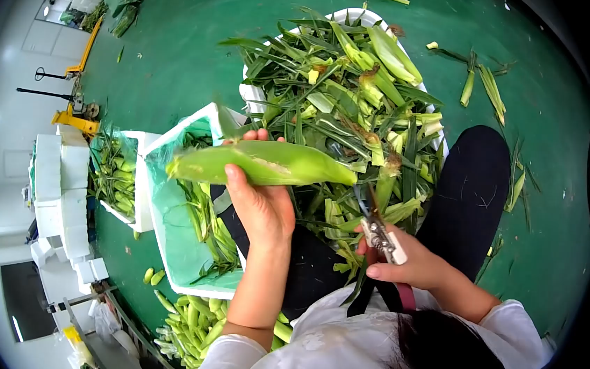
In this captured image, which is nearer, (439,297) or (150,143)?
(439,297)

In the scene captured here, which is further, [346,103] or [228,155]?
[346,103]

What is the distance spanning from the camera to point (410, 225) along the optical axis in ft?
1.374

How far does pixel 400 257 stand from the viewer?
22.1 centimetres

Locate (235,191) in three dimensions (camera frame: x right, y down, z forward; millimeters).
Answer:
(-65, 7, 230)

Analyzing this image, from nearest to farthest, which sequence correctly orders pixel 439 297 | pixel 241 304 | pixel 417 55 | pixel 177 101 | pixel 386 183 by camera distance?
pixel 439 297 → pixel 241 304 → pixel 386 183 → pixel 417 55 → pixel 177 101

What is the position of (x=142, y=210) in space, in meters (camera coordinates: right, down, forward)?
(-0.663, 0.121, 0.763)

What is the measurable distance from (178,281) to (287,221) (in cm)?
70.7

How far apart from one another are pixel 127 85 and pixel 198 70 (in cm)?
102.2

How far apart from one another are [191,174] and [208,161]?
24mm

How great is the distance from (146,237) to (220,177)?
1567 millimetres

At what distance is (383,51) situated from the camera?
1.302 feet

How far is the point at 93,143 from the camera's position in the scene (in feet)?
2.829

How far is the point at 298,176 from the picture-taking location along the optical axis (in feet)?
0.880

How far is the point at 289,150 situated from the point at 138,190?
822 mm

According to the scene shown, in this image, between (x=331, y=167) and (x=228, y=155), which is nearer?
(x=228, y=155)

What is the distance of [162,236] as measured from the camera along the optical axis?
0.726m

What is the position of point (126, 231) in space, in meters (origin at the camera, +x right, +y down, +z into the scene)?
(-1.418, 0.416, 1.385)

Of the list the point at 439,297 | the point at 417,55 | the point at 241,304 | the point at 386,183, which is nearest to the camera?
the point at 439,297

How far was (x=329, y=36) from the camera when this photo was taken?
0.468m

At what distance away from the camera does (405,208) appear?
408mm

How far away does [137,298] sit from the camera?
4.719ft

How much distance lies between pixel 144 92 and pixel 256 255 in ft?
5.366
